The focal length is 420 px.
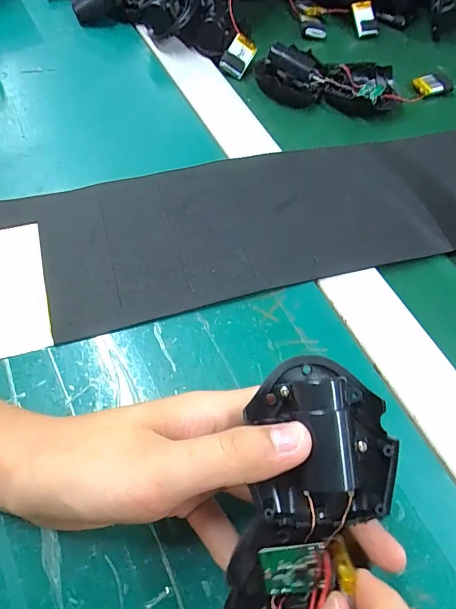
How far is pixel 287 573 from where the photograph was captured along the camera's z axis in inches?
6.32

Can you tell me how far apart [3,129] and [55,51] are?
0.309 ft

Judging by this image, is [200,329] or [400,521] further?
[200,329]

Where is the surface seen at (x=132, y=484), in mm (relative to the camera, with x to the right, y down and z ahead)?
(-31, 59, 135)

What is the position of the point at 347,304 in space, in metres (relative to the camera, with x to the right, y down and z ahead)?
(0.072, 0.000, 0.252)

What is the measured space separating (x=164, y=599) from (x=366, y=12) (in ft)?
1.57

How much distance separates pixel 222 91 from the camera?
1.294 ft

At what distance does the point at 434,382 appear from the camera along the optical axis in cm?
23.2

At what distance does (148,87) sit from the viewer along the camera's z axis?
0.35m

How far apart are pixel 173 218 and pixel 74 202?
6.9 centimetres

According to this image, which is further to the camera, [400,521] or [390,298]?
[390,298]

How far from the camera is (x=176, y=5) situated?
341mm

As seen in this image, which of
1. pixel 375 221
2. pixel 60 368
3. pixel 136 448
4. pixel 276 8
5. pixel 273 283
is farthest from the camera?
pixel 276 8

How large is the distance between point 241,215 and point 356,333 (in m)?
0.10

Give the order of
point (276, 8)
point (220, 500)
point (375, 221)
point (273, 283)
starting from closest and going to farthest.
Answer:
point (220, 500), point (273, 283), point (375, 221), point (276, 8)

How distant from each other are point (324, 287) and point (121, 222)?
0.14 metres

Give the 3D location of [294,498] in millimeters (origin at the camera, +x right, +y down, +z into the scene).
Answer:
(25, 73, 158)

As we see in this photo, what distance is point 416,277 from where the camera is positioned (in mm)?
270

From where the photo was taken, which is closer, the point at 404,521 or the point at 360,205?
the point at 404,521

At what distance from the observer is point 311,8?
392 mm

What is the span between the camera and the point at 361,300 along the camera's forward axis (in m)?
0.25

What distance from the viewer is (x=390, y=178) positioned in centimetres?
29.9
